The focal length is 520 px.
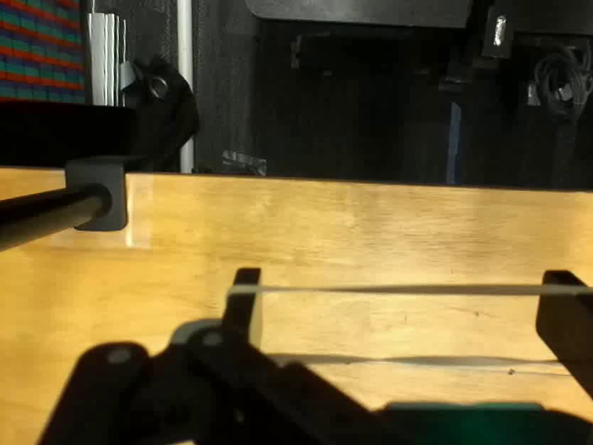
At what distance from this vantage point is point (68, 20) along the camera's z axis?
114.2cm

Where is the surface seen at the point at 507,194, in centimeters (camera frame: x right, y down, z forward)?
(15.8, -2.1, 38.9)

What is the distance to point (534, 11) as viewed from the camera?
515mm

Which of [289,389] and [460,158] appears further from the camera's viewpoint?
[460,158]

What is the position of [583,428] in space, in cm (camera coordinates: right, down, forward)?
(5.0, 3.6, 9.1)

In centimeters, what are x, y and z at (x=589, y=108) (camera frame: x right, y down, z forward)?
(68.1, -26.5, 120.4)

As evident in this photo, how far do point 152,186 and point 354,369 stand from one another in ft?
0.713

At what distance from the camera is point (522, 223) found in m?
0.391

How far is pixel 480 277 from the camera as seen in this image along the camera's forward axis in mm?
401

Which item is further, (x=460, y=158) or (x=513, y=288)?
(x=460, y=158)

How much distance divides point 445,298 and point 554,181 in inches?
39.39

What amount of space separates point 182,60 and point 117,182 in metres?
0.977

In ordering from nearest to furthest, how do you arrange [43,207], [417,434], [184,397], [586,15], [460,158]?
1. [417,434]
2. [184,397]
3. [43,207]
4. [586,15]
5. [460,158]

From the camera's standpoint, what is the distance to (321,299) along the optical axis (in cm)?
41.6

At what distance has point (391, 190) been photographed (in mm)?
395

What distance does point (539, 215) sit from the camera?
38.9cm

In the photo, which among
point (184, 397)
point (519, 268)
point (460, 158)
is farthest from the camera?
point (460, 158)

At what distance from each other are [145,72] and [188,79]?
103 mm

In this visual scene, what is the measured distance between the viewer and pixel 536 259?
15.52 inches

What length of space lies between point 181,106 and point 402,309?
3.266 feet

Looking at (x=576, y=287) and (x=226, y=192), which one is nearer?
(x=576, y=287)

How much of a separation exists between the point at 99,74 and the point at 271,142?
1.448ft

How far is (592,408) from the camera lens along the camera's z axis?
41.2 cm
